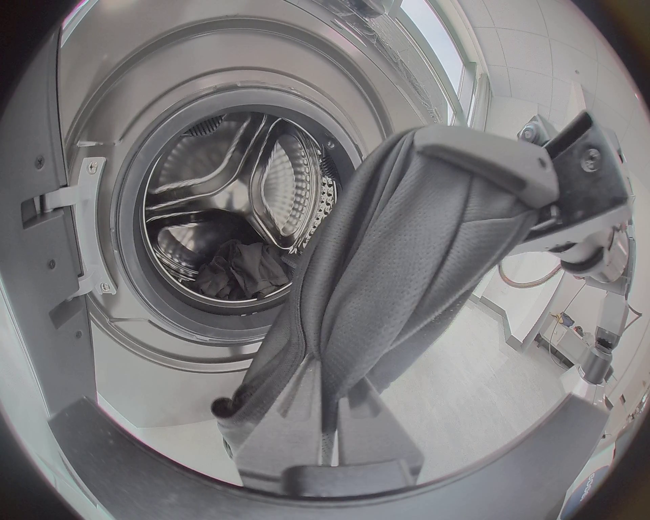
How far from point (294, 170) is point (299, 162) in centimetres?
2.8

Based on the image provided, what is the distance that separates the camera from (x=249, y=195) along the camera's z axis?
411mm

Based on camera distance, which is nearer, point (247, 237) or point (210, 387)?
point (210, 387)

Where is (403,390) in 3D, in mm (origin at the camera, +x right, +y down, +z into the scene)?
(301, 501, 537)

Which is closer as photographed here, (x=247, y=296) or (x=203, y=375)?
(x=203, y=375)

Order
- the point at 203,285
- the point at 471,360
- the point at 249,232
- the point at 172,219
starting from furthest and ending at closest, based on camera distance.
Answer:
the point at 471,360 > the point at 249,232 > the point at 172,219 > the point at 203,285

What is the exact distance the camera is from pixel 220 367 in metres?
0.225

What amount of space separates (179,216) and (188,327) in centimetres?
30.6

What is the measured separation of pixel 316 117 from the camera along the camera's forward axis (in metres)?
0.153

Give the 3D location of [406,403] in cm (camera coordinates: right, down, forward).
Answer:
(29.5, 51.9, 48.6)

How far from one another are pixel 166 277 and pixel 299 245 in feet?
1.381

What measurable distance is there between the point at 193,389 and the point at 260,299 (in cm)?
20.1

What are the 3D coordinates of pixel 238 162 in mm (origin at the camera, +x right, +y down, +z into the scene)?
(-204, -230, 358)

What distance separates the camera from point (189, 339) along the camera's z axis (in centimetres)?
18.1

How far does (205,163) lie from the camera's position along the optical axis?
1.052ft

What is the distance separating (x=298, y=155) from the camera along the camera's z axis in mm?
456

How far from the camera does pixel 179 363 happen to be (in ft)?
0.588

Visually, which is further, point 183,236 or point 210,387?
point 183,236

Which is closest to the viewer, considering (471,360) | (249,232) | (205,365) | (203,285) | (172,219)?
(205,365)

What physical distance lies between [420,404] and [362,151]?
79.8 centimetres

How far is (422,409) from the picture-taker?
1.517 feet

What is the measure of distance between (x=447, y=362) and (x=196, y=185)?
49.10 inches

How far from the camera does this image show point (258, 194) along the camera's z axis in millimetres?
424
